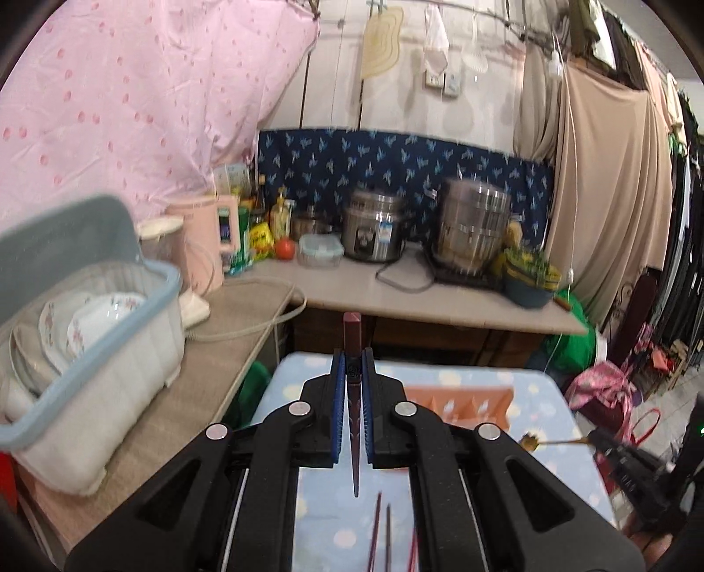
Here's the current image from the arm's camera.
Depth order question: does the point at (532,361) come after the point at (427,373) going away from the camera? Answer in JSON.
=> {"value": true}
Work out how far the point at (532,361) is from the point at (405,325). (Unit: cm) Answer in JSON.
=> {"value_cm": 69}
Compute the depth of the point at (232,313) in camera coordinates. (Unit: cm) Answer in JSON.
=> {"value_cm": 59}
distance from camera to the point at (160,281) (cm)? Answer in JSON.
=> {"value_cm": 36}
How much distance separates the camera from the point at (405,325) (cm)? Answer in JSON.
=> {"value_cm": 85}
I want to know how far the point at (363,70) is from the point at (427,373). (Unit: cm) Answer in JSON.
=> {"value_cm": 114}
